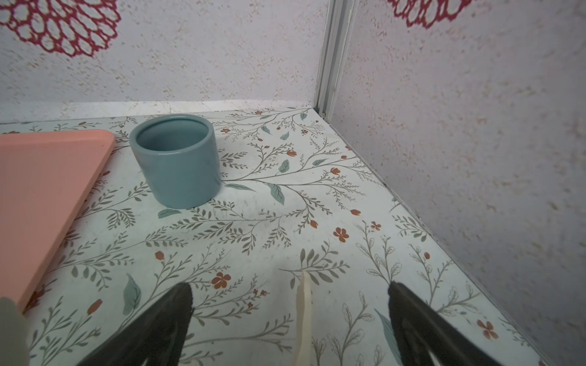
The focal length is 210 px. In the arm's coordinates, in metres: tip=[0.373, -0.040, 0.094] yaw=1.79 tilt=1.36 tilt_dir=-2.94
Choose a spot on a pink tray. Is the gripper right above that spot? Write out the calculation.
Pink tray: pixel (52, 164)
Going straight down, the gripper lands at: (282, 350)
Error right in the image: about -0.289 m
Error up in the image: about 0.168 m
Image right, in the arm's axes = (cos(yaw), sin(yaw)) = (cos(1.79), sin(1.79)) = (-0.217, 0.976)
Image up, in the arm's axes = (-sin(yaw), cos(yaw)) = (-0.976, -0.217)
Move = error right * image right + error up * image up = -0.289 * (-0.217, 0.976) + 0.168 * (-0.976, -0.217) = (-0.101, -0.319) m
New position = tip + move = (0.373, -0.040) + (-0.101, -0.319) = (0.272, -0.359) m
Distance to move = sqrt((-0.101)^2 + (-0.319)^2) = 0.335 m
Lined up (within 0.02 m)? 0.335 >= 0.02, so no
